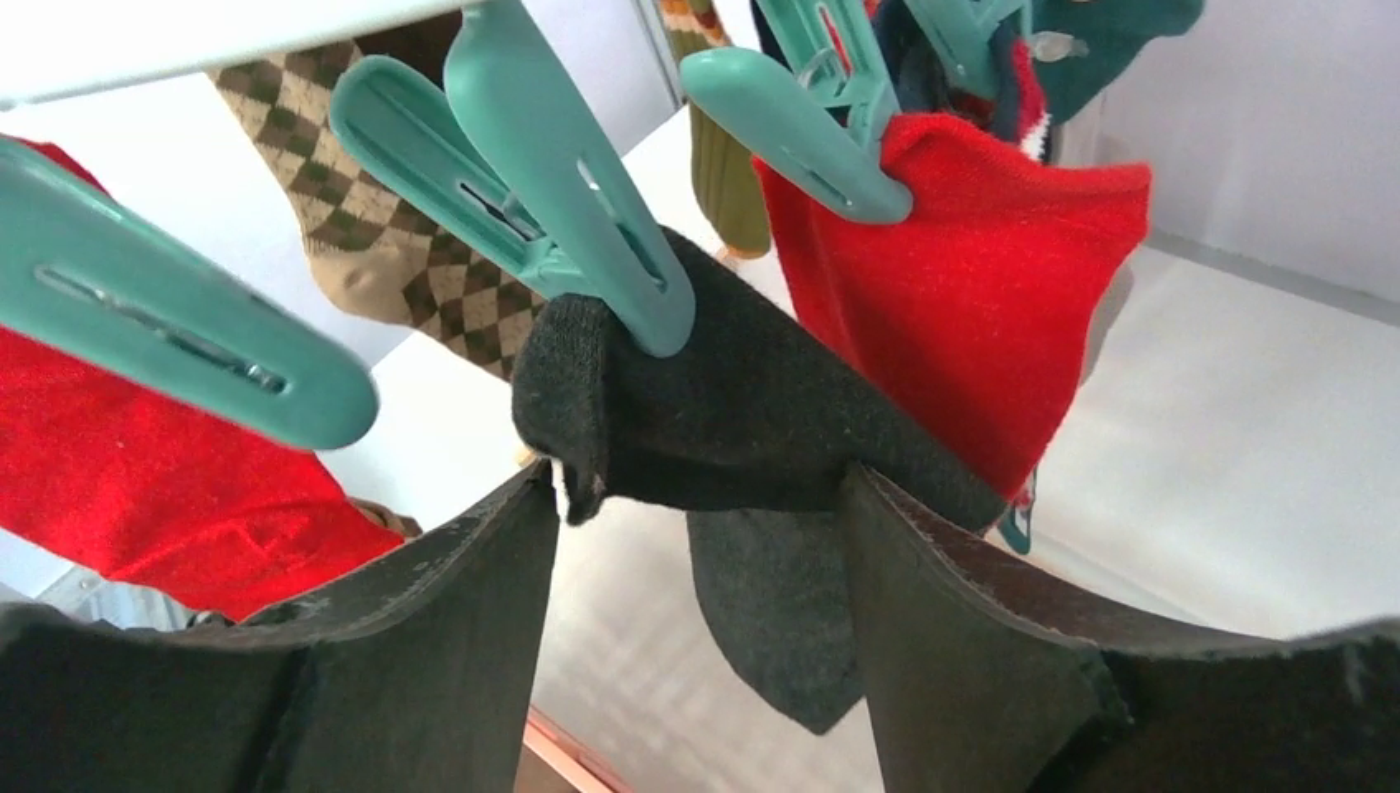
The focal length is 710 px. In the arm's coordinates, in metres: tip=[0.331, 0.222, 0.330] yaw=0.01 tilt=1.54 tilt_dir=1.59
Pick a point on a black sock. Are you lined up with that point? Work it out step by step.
Black sock: pixel (743, 413)
Where the gripper would land, going straight down: (698, 477)
Gap right in the image ≈ 0.016 m
Gap up in the image ≈ -0.001 m
Image right, in the arm's axes = (cos(yaw), sin(yaw)) = (cos(0.01), sin(0.01)) = (1.000, 0.010)
Image up, in the arm's axes = (-sin(yaw), cos(yaw)) = (-0.010, 1.000)
Move = gap right · image right + gap up · image up = 0.016 · (1.000, 0.010) + (-0.001) · (-0.010, 1.000) = (0.016, -0.001) m
Goal = tip + move = (0.331, 0.222) + (0.016, -0.001) = (0.347, 0.221) m
Length of the move = √(0.016² + (-0.001)²) = 0.016 m
Lined up (within 0.02 m)? 0.016 < 0.02, so yes
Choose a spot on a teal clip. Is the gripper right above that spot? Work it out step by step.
Teal clip: pixel (562, 182)
Where the gripper would land, going straight down: (698, 477)
Gap right in the image ≈ 0.006 m, after correcting for the viewing angle (in raw pixels, the point is left of the landing spot)
Gap up in the image ≈ 0.003 m
Image right, in the arm's axes = (cos(yaw), sin(yaw)) = (cos(0.01), sin(0.01)) = (1.000, 0.010)
Image up, in the arm's axes = (-sin(yaw), cos(yaw)) = (-0.010, 1.000)
Move = gap right · image right + gap up · image up = 0.006 · (1.000, 0.010) + 0.003 · (-0.010, 1.000) = (0.006, 0.003) m
Goal = tip + move = (0.331, 0.222) + (0.006, 0.003) = (0.337, 0.225) m
Length of the move = √(0.006² + 0.003²) = 0.007 m
Lined up (within 0.02 m)? 0.007 < 0.02, so yes
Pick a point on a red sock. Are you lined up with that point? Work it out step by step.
Red sock: pixel (974, 298)
Where the gripper would land, going straight down: (698, 477)
Gap right in the image ≈ 0.060 m
Gap up in the image ≈ 0.022 m
Image right, in the arm's axes = (cos(yaw), sin(yaw)) = (cos(0.01), sin(0.01)) = (1.000, 0.010)
Image up, in the arm's axes = (-sin(yaw), cos(yaw)) = (-0.010, 1.000)
Move = gap right · image right + gap up · image up = 0.060 · (1.000, 0.010) + 0.022 · (-0.010, 1.000) = (0.060, 0.023) m
Goal = tip + move = (0.331, 0.222) + (0.060, 0.023) = (0.391, 0.245) m
Length of the move = √(0.060² + 0.023²) = 0.064 m
Lined up (within 0.02 m)? 0.064 ≥ 0.02, so no
